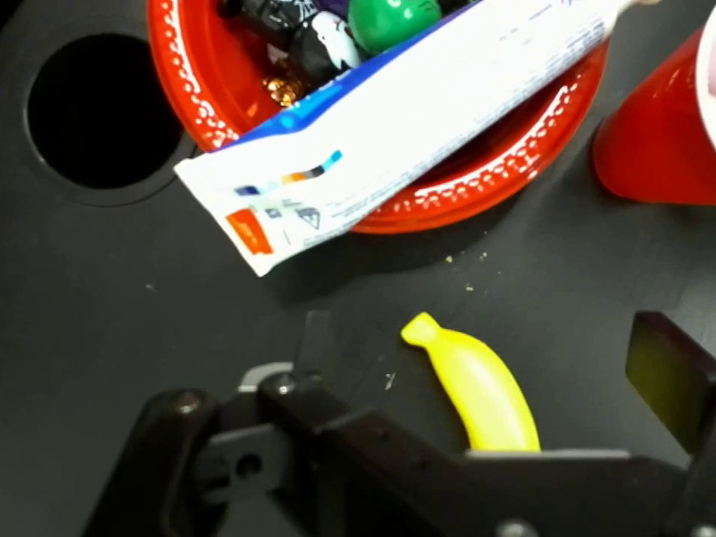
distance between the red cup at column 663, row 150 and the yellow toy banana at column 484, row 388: 11.4 cm
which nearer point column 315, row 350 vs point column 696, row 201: point column 315, row 350
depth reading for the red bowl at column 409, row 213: 20.6 cm
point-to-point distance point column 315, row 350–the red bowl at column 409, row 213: 8.9 cm
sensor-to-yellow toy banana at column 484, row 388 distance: 22.8 cm
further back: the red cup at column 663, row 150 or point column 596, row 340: point column 596, row 340
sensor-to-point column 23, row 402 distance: 25.6 cm
